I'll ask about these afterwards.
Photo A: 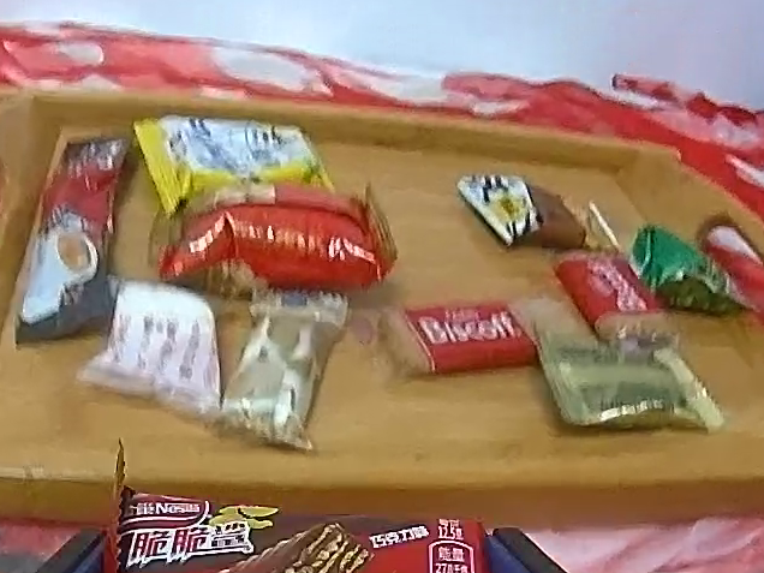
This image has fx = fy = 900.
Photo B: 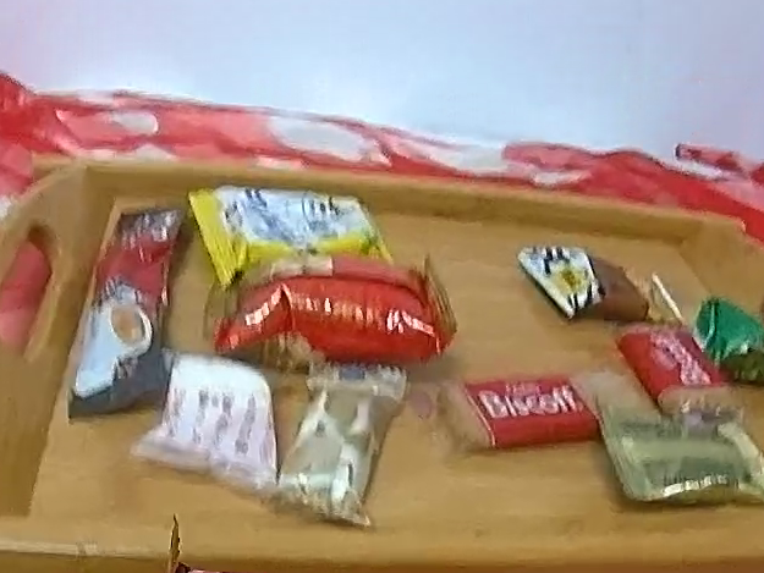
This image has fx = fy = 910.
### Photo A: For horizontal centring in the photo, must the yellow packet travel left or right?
right

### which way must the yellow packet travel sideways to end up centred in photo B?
right

